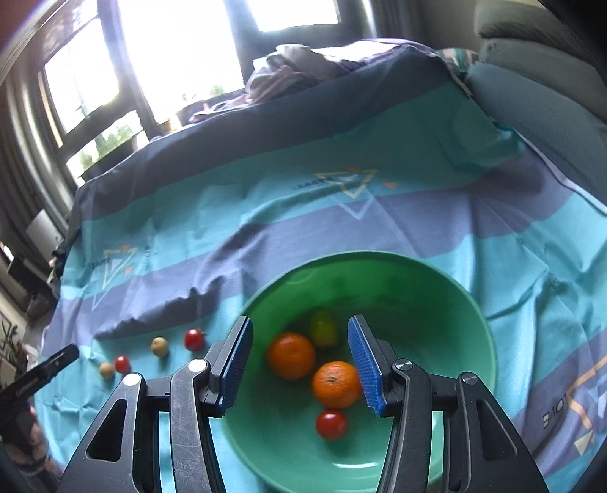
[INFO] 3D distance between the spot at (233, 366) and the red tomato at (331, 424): 12 cm
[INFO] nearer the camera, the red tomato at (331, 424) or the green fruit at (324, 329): the red tomato
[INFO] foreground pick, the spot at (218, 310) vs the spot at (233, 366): the spot at (233, 366)
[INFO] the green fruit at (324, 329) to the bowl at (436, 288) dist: 11 cm
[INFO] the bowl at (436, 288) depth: 18 cm
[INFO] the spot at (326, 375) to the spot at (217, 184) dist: 48 cm
